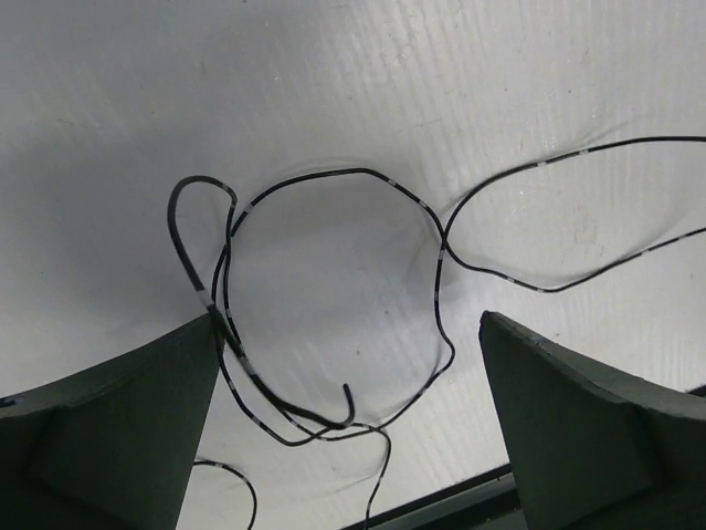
Report the depth value at point 329,304. Answer in inches. Just the number. -> 6.1
What's the camera's distance to point 470,491? Answer in inches. Just the number. -> 8.7
What's the camera's distance to point 165,356? Answer in inches. Just the number. -> 4.1
Estimate the camera's range to point 192,117. Answer in inches. Just the number. -> 4.8
Can you tell me whether point 534,503 or point 290,166 is closer to the camera? -> point 534,503
Estimate depth: point 187,121. Answer in inches. Just the number. -> 4.8
